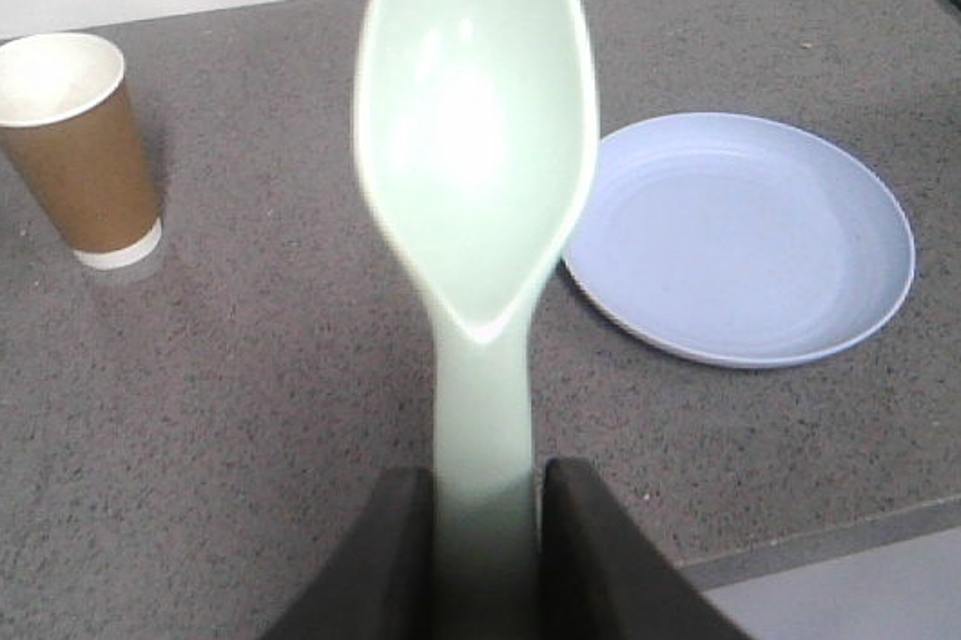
- Which way does the plate located at (738, 242) travel if it's shoved outward, away from the photo's middle, right or left?
A: left B: right
- B
- To tow the plate located at (738, 242) toward the nearer side edge of the picture, do you pull it right?
A: no B: yes
- B
- Suppose the arm on whichever side of the frame is closer handles the cup. Is that the left-side arm?
A: yes B: no
- A
